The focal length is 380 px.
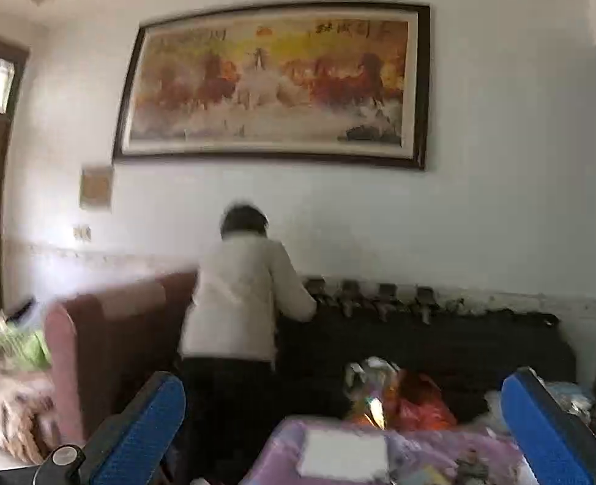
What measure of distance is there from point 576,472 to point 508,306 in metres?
1.93

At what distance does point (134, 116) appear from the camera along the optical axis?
215.6 cm

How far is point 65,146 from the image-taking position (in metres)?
2.31

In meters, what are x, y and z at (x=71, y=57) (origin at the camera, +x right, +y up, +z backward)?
(-1.818, 1.452, -2.318)

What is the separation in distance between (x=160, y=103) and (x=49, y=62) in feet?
4.71

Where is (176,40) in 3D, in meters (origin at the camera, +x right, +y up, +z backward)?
(-0.807, 1.292, -2.090)

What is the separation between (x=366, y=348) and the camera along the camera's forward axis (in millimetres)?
1592

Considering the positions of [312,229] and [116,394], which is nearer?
[116,394]

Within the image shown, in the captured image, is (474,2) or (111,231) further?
(111,231)

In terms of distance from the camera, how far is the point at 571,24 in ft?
5.02

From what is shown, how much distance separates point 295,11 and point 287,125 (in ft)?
2.38

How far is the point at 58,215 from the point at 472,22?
9.616ft

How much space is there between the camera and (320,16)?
6.178ft

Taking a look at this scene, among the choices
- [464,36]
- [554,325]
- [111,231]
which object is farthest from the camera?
[111,231]

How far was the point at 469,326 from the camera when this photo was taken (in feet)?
5.25

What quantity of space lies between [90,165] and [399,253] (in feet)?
6.71

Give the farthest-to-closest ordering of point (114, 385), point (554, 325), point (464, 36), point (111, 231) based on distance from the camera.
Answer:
point (111, 231), point (464, 36), point (554, 325), point (114, 385)

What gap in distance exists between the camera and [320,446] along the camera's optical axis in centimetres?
75.2

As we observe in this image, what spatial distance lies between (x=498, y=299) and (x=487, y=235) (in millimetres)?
331

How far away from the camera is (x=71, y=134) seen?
2.29 meters

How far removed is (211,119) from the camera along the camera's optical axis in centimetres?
203.3

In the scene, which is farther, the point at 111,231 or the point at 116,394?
the point at 111,231

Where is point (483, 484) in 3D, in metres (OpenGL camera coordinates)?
(0.330, -0.443, -0.526)
